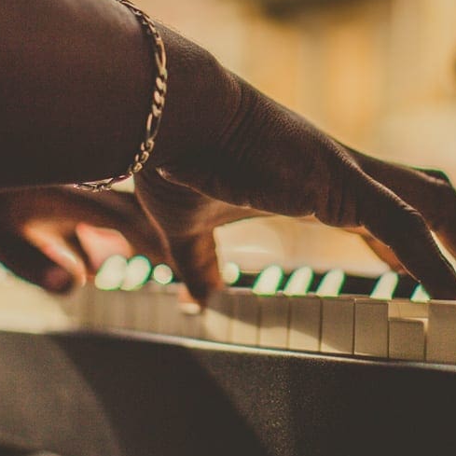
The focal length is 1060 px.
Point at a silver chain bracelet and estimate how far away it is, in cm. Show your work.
Location: (153, 106)
Endpoints: (125, 179), (149, 17)
Apparent size = sqrt((149 - 125)**2 + (179 - 17)**2) = 164 px
Real size ~ 7.1 cm
Depth = focal length * real size / apparent size = 1060 * 7.1 / 164 = 45.9 cm
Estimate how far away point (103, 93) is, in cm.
43.8
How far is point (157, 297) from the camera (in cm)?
57.6
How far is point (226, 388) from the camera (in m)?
0.51
